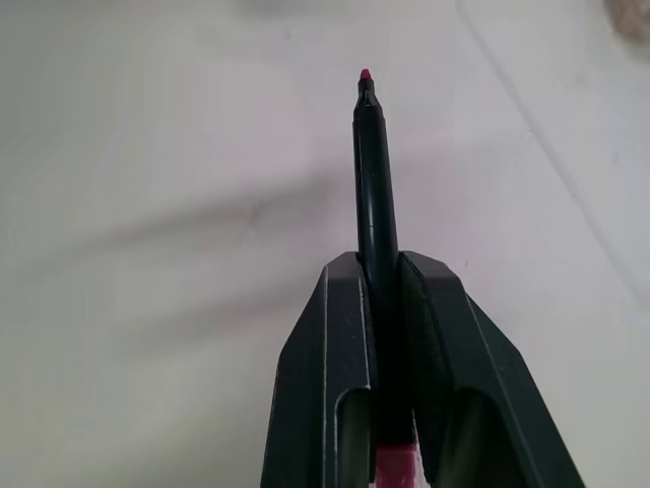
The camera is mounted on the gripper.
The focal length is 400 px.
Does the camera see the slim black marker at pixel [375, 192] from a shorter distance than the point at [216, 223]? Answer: yes
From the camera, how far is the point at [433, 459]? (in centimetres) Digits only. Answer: 6.5
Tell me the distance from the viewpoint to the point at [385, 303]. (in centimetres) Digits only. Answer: 8.3
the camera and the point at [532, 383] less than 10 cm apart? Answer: yes
